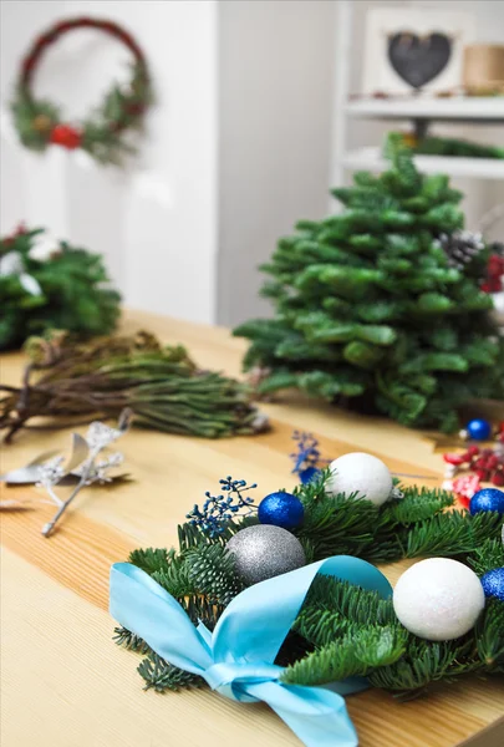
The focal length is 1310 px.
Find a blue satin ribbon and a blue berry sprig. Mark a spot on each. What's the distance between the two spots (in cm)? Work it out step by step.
Blue satin ribbon: pixel (249, 643), depth ≈ 84.9 cm
Blue berry sprig: pixel (223, 507), depth ≈ 95.6 cm
Difference across the image ≈ 8.0 cm
Depth difference = 95.6 - 84.9 = 10.7 cm
Total distance = sqrt(difference across the image^2 + depth difference^2) = sqrt(8.0^2 + 10.7^2) = 13.4 cm
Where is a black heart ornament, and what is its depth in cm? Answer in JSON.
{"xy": [418, 56], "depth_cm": 300.4}
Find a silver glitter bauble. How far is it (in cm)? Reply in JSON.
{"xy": [265, 552], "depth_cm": 90.6}
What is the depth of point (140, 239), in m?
3.992
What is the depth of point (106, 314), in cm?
178.7
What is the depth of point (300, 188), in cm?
378.3
